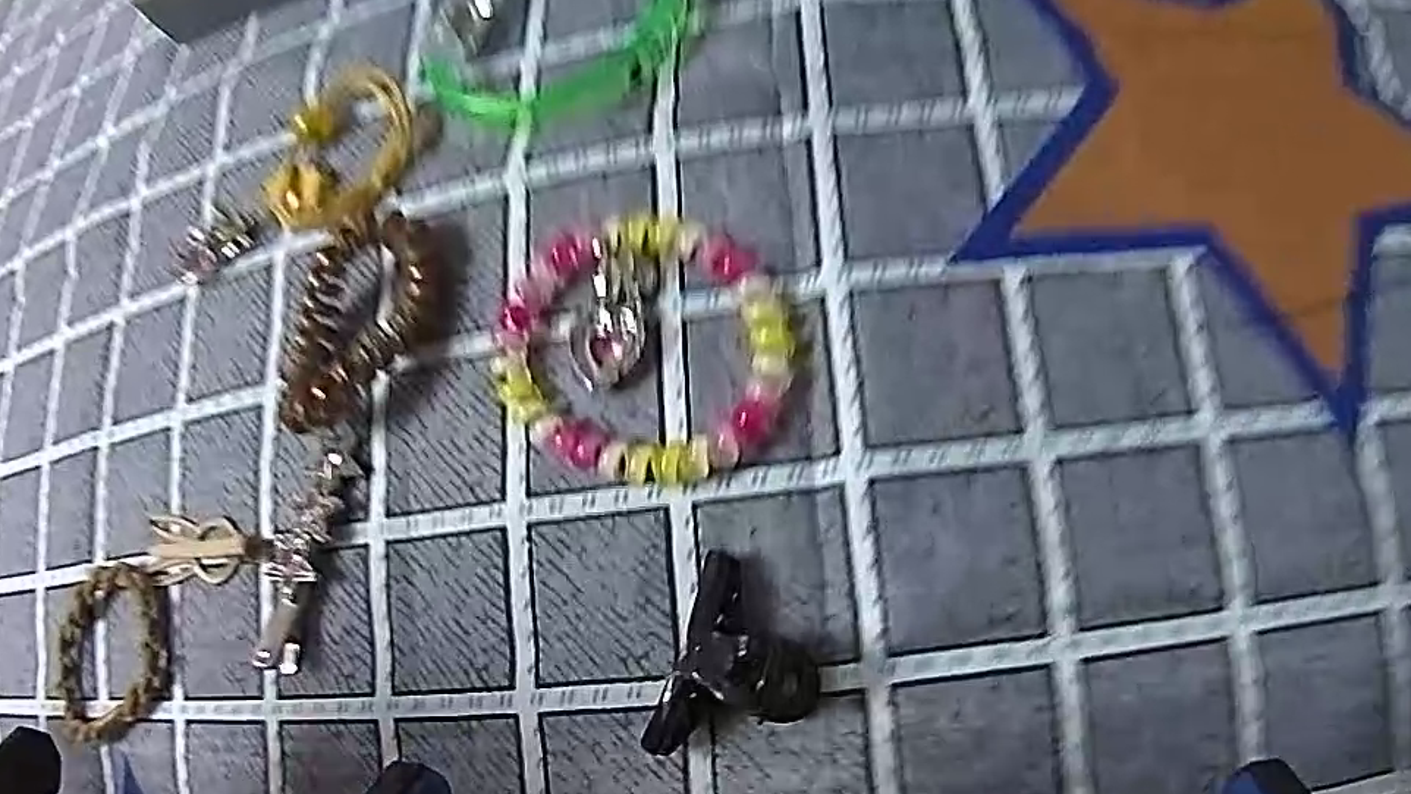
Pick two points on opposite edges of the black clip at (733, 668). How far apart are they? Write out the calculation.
Physical span ≈ 3.0 cm
Endpoints: (683, 651), (820, 698)
Apparent span = sqrt((820 - 683)^2 + (698 - 651)^2) = 145 px
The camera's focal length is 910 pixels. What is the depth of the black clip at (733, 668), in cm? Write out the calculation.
Distance = focal length * physical span / apparent span = 910 * 3.0 / 145 = 18.8 cm
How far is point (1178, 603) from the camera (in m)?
0.180
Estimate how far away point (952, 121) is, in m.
0.201
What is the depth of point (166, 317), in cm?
22.0
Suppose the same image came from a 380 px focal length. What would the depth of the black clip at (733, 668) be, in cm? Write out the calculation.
Distance = focal length * physical span / apparent span = 380 * 3.0 / 145 = 7.9 cm
